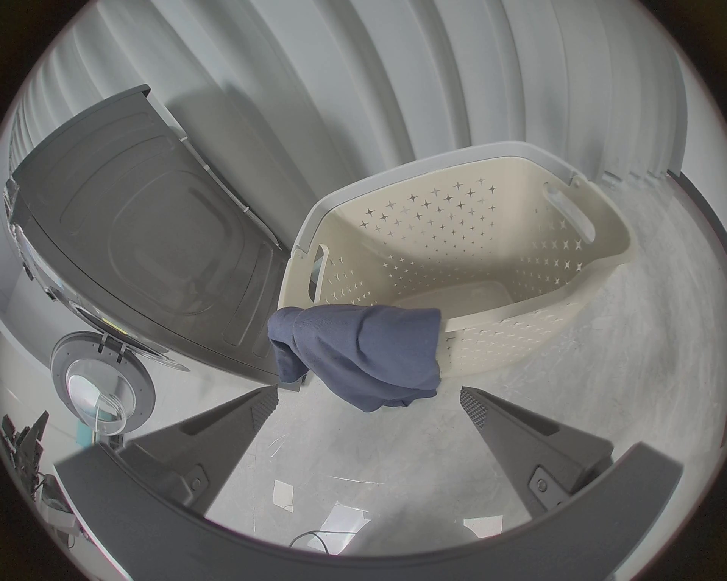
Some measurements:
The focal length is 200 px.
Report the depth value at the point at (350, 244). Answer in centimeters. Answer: I'd say 38.0 centimeters.
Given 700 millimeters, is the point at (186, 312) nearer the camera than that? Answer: yes
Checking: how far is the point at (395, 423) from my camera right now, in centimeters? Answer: 39.2 centimeters.
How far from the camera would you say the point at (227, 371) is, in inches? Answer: Maybe 13.2 inches.
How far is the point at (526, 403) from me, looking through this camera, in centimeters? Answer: 29.9 centimeters or so.
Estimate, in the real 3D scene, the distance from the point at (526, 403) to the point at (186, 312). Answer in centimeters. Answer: Looks like 68.9 centimeters.
